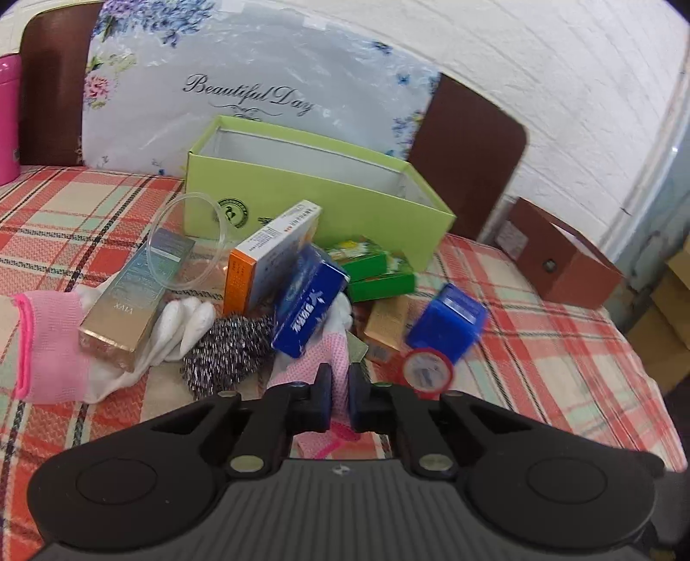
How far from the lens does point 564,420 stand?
284 millimetres

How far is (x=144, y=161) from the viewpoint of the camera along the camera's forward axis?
36.7 cm

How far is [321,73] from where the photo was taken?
0.340 m

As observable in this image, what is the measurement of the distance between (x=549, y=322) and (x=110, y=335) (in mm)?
544

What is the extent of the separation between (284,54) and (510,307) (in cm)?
45.9

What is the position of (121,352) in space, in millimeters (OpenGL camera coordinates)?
(-121, -33, -145)

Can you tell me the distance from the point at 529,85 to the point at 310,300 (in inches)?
21.58

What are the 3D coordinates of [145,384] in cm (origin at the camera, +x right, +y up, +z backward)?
(-12.8, -6.1, -17.7)

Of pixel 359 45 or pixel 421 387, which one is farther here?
pixel 359 45

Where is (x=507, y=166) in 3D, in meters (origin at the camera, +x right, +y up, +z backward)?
(0.292, 0.219, -0.475)

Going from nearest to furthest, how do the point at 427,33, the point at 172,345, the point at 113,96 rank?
the point at 172,345, the point at 113,96, the point at 427,33

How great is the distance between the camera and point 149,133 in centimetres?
34.1

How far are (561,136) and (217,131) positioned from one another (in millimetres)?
612

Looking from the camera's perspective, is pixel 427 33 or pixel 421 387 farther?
pixel 427 33

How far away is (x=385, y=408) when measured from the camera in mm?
97

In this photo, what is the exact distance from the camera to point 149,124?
33.2 centimetres

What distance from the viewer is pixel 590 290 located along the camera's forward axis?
49.6 centimetres

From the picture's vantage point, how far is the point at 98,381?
152 mm

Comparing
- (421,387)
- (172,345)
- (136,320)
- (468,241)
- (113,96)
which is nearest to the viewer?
(136,320)

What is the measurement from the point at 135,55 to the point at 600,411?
78.9 centimetres

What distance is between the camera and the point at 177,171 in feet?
1.279

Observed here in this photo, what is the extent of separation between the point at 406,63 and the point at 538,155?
1.083 feet
